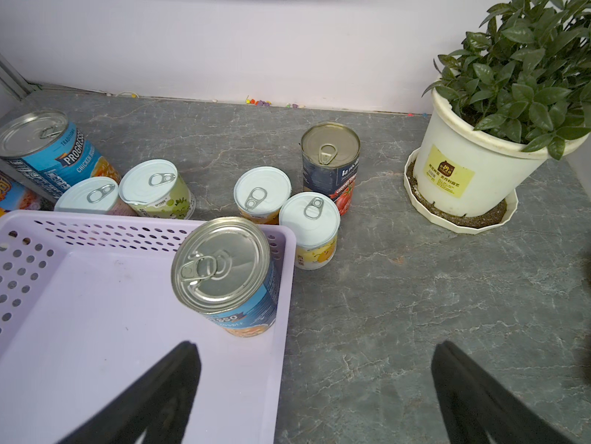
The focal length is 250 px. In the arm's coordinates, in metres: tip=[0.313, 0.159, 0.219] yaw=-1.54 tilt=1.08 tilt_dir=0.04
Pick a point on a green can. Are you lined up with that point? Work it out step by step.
Green can: pixel (154, 191)
Spot straight below the gripper: (316, 388)
Gap right in the picture ≈ -0.213 m
Gap up in the picture ≈ 0.199 m
Picture right, in the arm's axes = (cos(yaw), sin(yaw)) = (cos(-1.54), sin(-1.54)) = (0.031, -1.000)
Picture up, in the arm's axes = (-sin(yaw), cos(yaw)) = (1.000, 0.031)
Move = gap right · picture right + gap up · picture up = -0.213 · (0.031, -1.000) + 0.199 · (1.000, 0.031) = (0.192, 0.219) m
Goal = tip + move = (0.313, 0.159) + (0.192, 0.219) = (0.505, 0.378) m
Distance to move = √(0.192² + 0.219²) = 0.291 m
Lined up (within 0.02 m)? 0.291 ≥ 0.02, so no
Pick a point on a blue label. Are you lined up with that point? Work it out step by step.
Blue label: pixel (246, 319)
Spot straight below the gripper: (316, 388)
Gap right in the picture ≈ -0.065 m
Gap up in the picture ≈ 0.046 m
Picture right, in the arm's axes = (cos(yaw), sin(yaw)) = (cos(-1.54), sin(-1.54)) = (0.031, -1.000)
Picture up, in the arm's axes = (-sin(yaw), cos(yaw)) = (1.000, 0.031)
Move = gap right · picture right + gap up · picture up = -0.065 · (0.031, -1.000) + 0.046 · (1.000, 0.031) = (0.044, 0.066) m
Goal = tip + move = (0.313, 0.159) + (0.044, 0.066) = (0.357, 0.225) m
Distance to move = √(0.044² + 0.066²) = 0.079 m
Lined up (within 0.02 m)? 0.079 ≥ 0.02, so no
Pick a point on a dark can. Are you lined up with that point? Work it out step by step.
Dark can: pixel (329, 141)
Spot straight below the gripper: (316, 388)
Gap right in the picture ≈ 0.017 m
Gap up in the picture ≈ 0.238 m
Picture right, in the arm's axes = (cos(yaw), sin(yaw)) = (cos(-1.54), sin(-1.54)) = (0.031, -1.000)
Picture up, in the arm's axes = (-sin(yaw), cos(yaw)) = (1.000, 0.031)
Move = gap right · picture right + gap up · picture up = 0.017 · (0.031, -1.000) + 0.238 · (1.000, 0.031) = (0.239, -0.010) m
Goal = tip + move = (0.313, 0.159) + (0.239, -0.010) = (0.552, 0.149) m
Distance to move = √(0.239² + (-0.010)²) = 0.239 m
Lined up (within 0.02 m)? 0.239 ≥ 0.02, so no
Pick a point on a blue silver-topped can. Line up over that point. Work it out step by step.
Blue silver-topped can: pixel (41, 144)
Spot straight below the gripper: (316, 388)
Gap right in the picture ≈ -0.337 m
Gap up in the picture ≈ 0.226 m
Picture right, in the arm's axes = (cos(yaw), sin(yaw)) = (cos(-1.54), sin(-1.54)) = (0.031, -1.000)
Picture up, in the arm's axes = (-sin(yaw), cos(yaw)) = (1.000, 0.031)
Move = gap right · picture right + gap up · picture up = -0.337 · (0.031, -1.000) + 0.226 · (1.000, 0.031) = (0.216, 0.344) m
Goal = tip + move = (0.313, 0.159) + (0.216, 0.344) = (0.529, 0.503) m
Distance to move = √(0.216² + 0.344²) = 0.406 m
Lined up before moving (within 0.02 m)? 0.406 ≥ 0.02, so no
